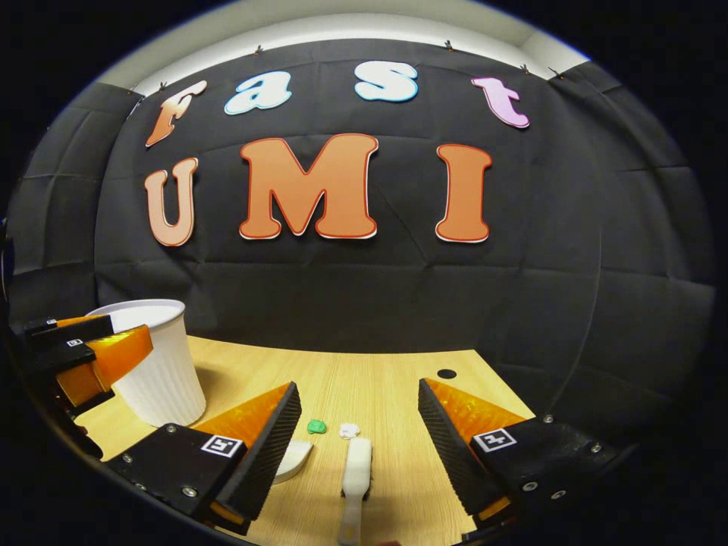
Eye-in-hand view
Input: 70 centimeters — is the desk at (381, 378) closer than that to the camera? Reply YES or NO.
Output: YES
Input: What's the z-distance of the green scrap at (316, 426) from the camera?
Output: About 32.3 centimeters from the camera.
Input: please estimate depth for the white scrap at (348, 431)
Output: Its depth is about 31.5 centimeters.
Input: Which is closest to the camera between point (247, 127) and the white bin at (156, 364)?
Output: The white bin at (156, 364) is in front.
Input: How far does the camera sit from point (426, 271)?
Output: That's 60.2 centimeters.
Input: Depth to point (351, 150), please.
Output: The camera is 53.6 centimeters from point (351, 150).
Input: how far away is point (325, 189) from the camera in this shot
Output: It's 55.6 centimeters away.
Input: Please compute the straight-line distance between the white scrap at (348, 431) and the green scrap at (316, 426).
Output: That's roughly 5.4 centimeters.
